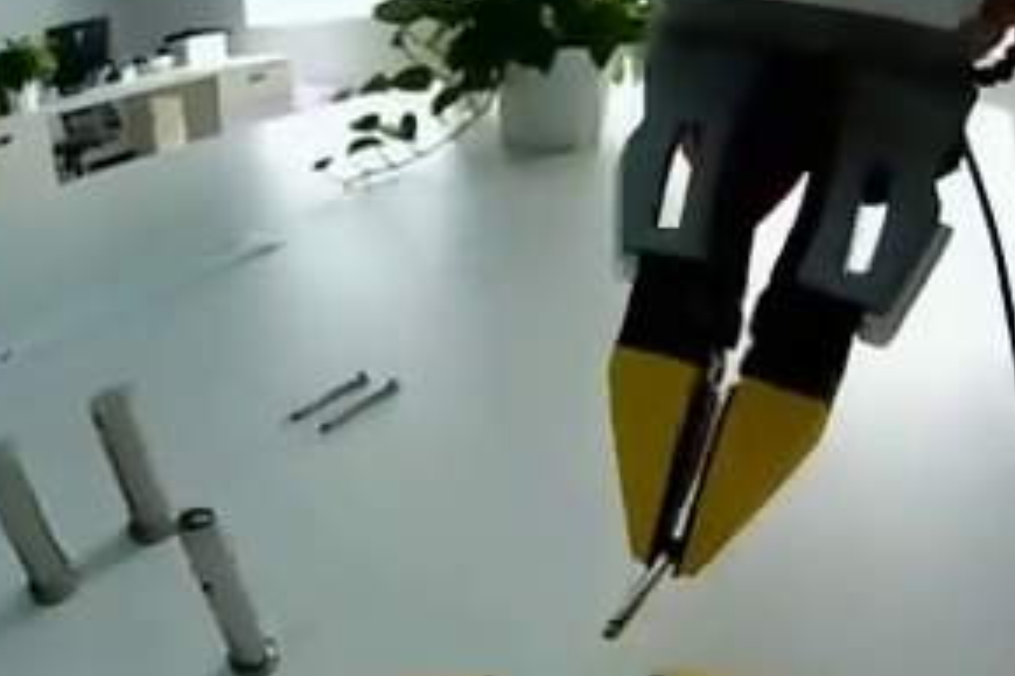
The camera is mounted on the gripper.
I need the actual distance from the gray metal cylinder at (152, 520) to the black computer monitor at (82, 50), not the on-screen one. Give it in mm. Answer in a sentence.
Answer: In the real scene, the gray metal cylinder at (152, 520) and the black computer monitor at (82, 50) are separated by 3672 mm, point to point.
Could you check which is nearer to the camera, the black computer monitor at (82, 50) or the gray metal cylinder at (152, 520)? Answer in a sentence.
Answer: Out of the black computer monitor at (82, 50) and the gray metal cylinder at (152, 520), closest to the camera is the gray metal cylinder.
